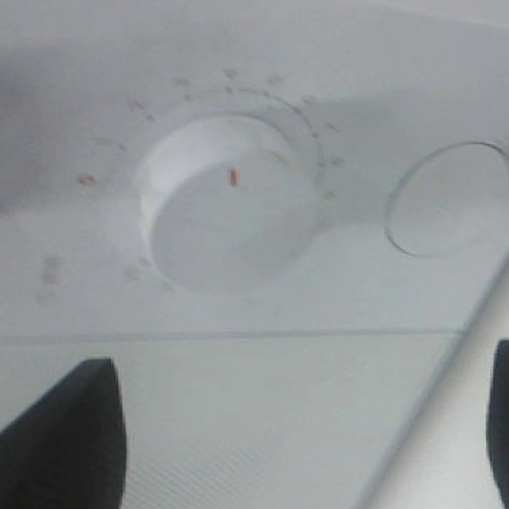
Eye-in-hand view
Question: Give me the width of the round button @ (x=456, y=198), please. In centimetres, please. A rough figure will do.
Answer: Probably around 4 centimetres.

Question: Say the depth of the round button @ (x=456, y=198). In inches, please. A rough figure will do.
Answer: 7 inches, roughly.

